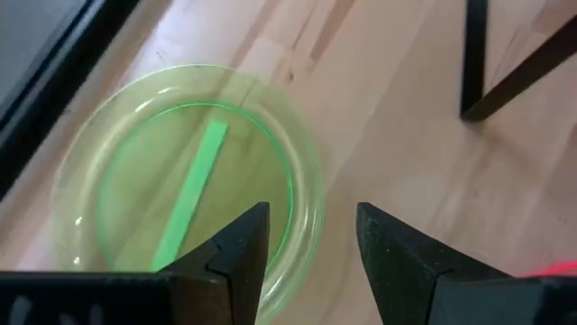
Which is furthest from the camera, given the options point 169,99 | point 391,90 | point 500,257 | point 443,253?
point 169,99

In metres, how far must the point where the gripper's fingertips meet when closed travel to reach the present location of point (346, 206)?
0.049

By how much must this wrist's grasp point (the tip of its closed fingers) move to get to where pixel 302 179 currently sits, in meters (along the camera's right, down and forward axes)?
(-0.004, -0.011, 0.051)

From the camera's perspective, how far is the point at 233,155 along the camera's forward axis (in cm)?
16.9

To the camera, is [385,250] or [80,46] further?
[80,46]

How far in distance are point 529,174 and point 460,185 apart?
0.033 metres

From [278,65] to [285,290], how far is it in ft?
0.420

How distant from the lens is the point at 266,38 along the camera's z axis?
0.183 meters

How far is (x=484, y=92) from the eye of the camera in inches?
6.07

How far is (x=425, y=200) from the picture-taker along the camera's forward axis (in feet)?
0.488

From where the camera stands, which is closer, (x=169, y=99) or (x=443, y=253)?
(x=443, y=253)

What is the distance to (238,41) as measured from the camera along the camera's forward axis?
185 mm

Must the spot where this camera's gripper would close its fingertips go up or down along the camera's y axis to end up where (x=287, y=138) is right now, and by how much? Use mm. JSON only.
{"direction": "up", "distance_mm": 34}

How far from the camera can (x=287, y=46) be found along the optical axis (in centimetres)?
17.9

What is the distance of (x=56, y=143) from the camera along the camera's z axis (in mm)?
192

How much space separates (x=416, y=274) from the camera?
6.5 centimetres

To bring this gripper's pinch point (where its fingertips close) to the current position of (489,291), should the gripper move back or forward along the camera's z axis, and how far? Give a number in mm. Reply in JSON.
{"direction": "back", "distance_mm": 64}

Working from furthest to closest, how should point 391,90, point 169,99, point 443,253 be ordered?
point 169,99 > point 391,90 > point 443,253

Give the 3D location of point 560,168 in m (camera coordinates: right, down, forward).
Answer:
(0.132, 0.002, 0.142)

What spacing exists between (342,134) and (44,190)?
191 mm

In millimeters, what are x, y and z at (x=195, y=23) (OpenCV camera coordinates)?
(-64, -94, 193)

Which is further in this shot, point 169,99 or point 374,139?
point 169,99

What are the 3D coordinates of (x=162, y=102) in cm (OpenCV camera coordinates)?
(-8.1, -4.0, 18.4)

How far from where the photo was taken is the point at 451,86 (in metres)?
0.158

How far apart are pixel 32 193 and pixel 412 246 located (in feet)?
0.749

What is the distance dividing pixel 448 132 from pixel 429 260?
0.112m

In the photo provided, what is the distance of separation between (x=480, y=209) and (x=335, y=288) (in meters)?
0.082
